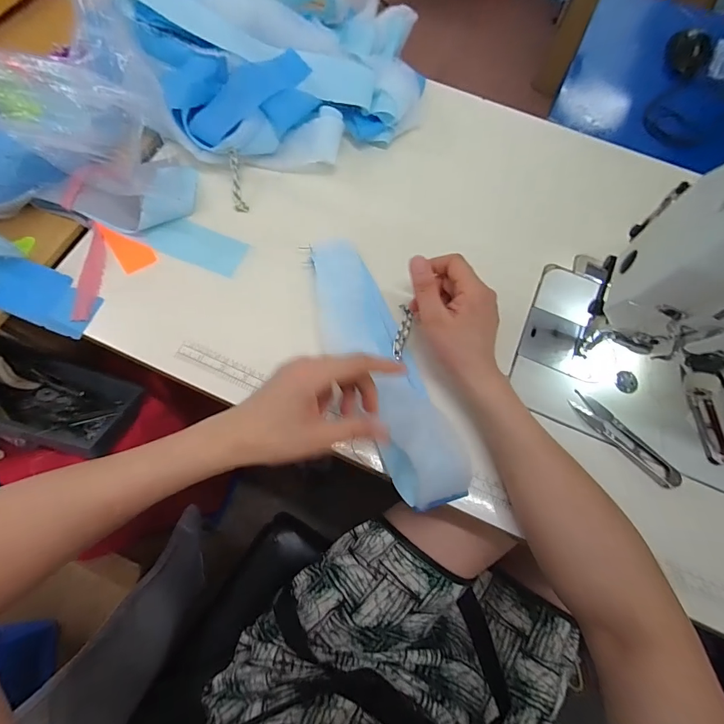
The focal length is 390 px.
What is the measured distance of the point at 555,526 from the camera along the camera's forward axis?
327 mm

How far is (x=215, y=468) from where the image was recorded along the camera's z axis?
292 mm

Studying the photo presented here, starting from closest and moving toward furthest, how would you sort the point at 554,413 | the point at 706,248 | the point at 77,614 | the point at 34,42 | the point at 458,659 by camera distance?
the point at 706,248
the point at 554,413
the point at 458,659
the point at 77,614
the point at 34,42

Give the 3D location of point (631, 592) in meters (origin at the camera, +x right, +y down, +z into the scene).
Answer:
(0.201, 0.173, 0.295)

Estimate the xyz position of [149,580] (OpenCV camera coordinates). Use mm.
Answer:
(-284, 292, 527)

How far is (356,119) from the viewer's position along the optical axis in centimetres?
49.1

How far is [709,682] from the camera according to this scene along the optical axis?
267 mm

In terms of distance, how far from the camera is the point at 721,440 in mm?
392

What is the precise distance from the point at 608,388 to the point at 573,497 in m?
0.151

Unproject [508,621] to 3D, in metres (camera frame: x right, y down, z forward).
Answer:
(0.175, 0.310, 0.471)

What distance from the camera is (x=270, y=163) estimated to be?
487 mm

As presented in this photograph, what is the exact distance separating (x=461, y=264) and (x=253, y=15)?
392 millimetres

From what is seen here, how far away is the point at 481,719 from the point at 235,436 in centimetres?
42.5

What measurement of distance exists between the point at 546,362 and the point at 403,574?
27.4 cm

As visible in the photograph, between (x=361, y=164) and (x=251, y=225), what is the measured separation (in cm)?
16.6

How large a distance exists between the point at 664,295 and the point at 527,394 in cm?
16.4

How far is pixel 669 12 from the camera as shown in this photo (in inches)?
33.45

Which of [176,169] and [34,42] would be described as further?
[34,42]

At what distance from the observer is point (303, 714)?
1.219ft

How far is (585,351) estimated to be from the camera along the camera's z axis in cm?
42.3

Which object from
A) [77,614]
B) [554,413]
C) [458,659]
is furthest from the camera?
[77,614]

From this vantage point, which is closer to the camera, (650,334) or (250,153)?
(650,334)

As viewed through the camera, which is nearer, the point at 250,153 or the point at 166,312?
the point at 166,312
